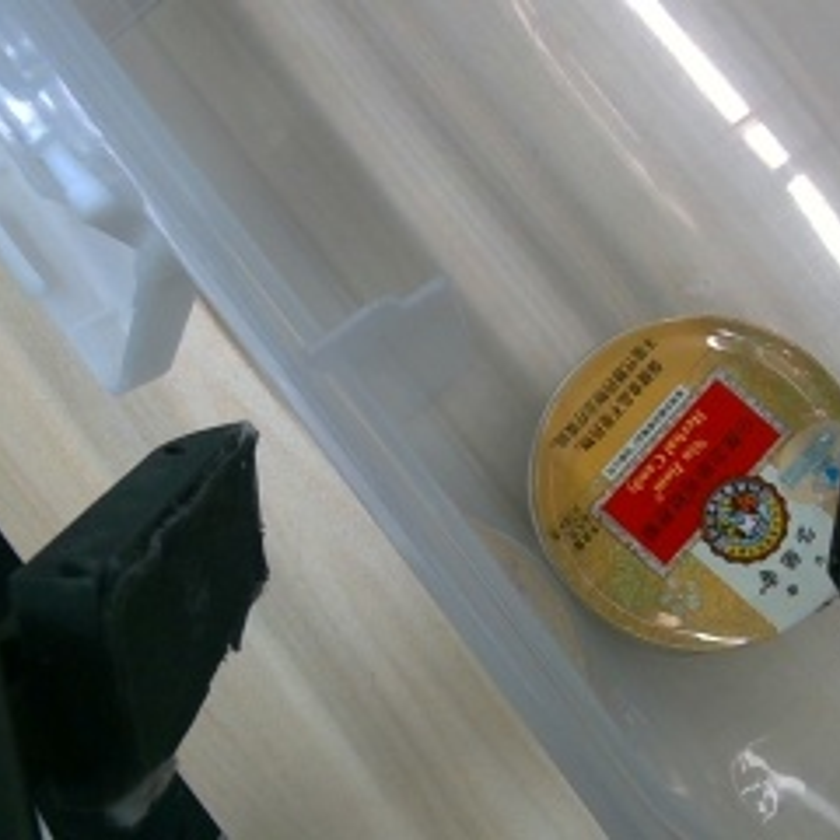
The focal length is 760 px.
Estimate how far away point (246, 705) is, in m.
0.185
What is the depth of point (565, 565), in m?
0.155
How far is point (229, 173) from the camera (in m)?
0.189
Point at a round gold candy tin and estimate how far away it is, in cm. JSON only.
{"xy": [687, 467], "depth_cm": 15.5}
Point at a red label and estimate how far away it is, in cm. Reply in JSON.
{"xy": [722, 435], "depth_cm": 15.5}
